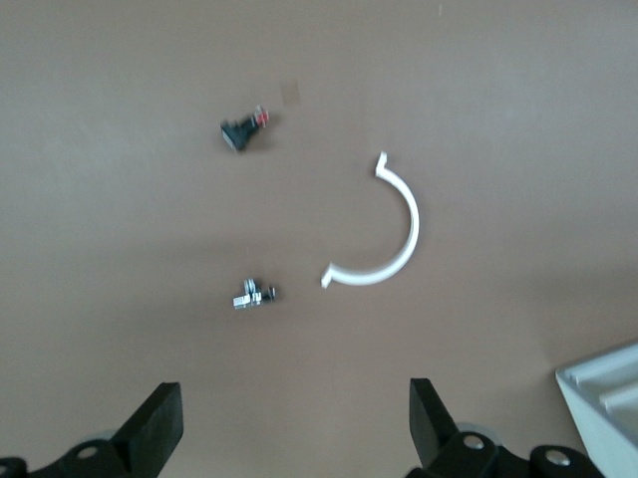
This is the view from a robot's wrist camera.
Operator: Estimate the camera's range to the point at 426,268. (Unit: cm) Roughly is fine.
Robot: 54 cm
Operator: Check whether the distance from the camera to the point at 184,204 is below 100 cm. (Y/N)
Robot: Y
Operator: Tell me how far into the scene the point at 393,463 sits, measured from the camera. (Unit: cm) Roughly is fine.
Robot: 60 cm
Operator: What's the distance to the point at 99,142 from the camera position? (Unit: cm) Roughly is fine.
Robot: 53 cm
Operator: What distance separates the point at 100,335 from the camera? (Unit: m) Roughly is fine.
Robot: 0.58 m
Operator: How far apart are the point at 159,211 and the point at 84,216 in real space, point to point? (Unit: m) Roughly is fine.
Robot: 0.11 m
